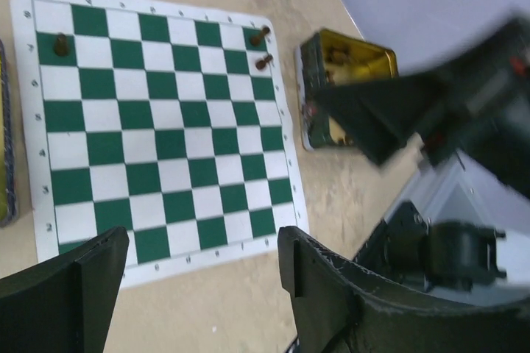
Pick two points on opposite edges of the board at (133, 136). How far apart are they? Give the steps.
Real span ≈ 33.4 cm
Edge pixels: (26, 148), (290, 119)
Span in the image = √((290 - 26)² + (148 - 119)²) = 266 px
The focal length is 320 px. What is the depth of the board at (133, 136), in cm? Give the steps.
Depth = focal length × real span / span in the image = 320 × 33.4 / 266 = 40.2 cm
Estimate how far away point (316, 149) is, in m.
0.468
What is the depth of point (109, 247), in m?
0.121
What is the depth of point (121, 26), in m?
0.370
